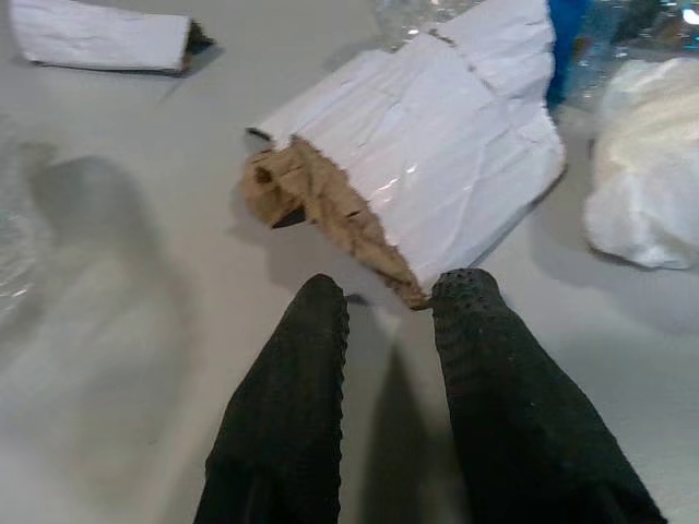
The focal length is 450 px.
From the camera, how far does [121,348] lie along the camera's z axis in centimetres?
10.7

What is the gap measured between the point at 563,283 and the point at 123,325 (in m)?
0.109

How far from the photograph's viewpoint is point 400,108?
0.122 metres

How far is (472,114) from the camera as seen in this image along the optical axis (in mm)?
121

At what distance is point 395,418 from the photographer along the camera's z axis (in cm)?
8.9

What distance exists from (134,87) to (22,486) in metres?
0.176

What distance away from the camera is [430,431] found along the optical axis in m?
0.087

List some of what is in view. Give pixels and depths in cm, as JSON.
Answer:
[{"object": "torn white paper bag", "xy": [426, 164], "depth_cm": 11.2}]

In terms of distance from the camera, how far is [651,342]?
9.5 cm

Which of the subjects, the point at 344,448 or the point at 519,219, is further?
the point at 519,219

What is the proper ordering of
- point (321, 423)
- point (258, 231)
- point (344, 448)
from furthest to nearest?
point (258, 231)
point (344, 448)
point (321, 423)

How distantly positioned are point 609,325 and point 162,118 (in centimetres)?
17.6

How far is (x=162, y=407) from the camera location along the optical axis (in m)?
0.096

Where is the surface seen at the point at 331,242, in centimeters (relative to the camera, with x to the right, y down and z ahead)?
(-0.5, -0.5, 12.5)

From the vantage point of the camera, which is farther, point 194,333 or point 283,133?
point 283,133

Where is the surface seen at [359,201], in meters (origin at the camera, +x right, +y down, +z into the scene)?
(0.002, -0.014, 0.103)

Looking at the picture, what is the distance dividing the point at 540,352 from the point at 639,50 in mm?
125

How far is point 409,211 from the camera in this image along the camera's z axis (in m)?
0.104
